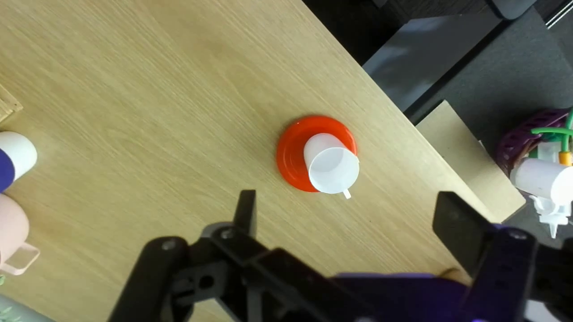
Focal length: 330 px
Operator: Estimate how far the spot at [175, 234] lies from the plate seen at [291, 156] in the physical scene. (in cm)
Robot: 25.3
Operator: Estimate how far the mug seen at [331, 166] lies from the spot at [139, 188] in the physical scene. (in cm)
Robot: 32.3
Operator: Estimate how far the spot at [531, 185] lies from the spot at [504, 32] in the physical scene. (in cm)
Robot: 30.5
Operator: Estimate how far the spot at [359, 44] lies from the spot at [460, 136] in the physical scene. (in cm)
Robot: 62.3
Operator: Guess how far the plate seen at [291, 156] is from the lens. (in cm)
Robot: 54.5
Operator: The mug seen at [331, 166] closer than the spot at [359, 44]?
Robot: Yes.
